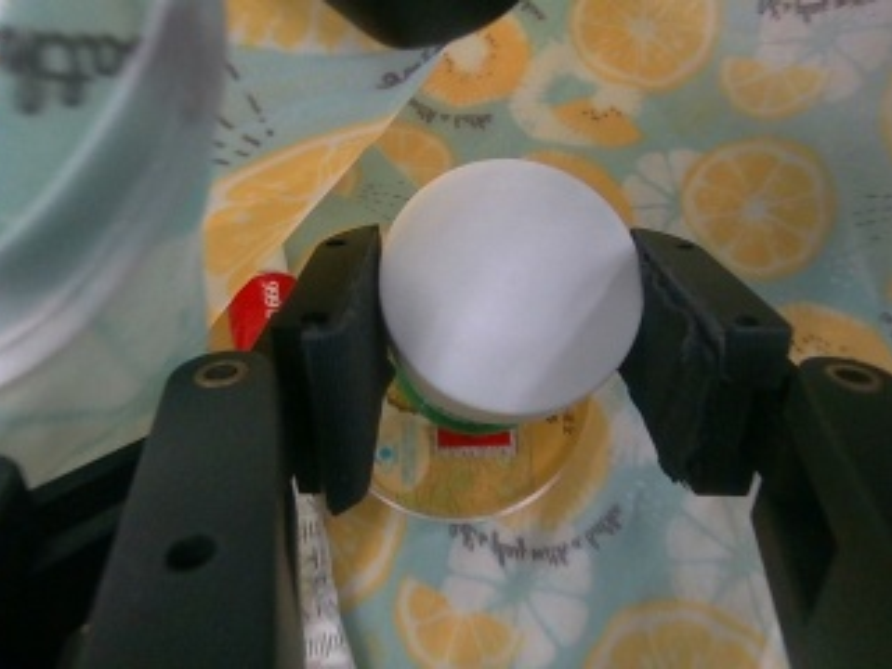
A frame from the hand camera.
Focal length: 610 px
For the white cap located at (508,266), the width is 3.8 centimetres.
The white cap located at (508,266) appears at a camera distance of 8.4 centimetres.
